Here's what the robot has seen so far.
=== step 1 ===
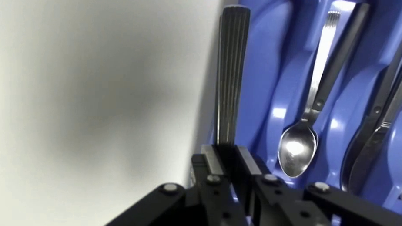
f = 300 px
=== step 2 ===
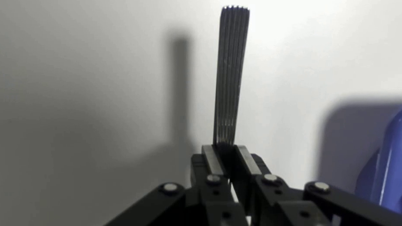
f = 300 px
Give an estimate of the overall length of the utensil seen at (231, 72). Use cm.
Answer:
6.9
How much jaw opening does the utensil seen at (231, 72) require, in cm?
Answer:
1.2
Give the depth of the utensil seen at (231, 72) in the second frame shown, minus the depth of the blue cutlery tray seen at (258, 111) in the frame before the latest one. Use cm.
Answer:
-21.0
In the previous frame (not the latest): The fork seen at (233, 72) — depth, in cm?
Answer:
15.3
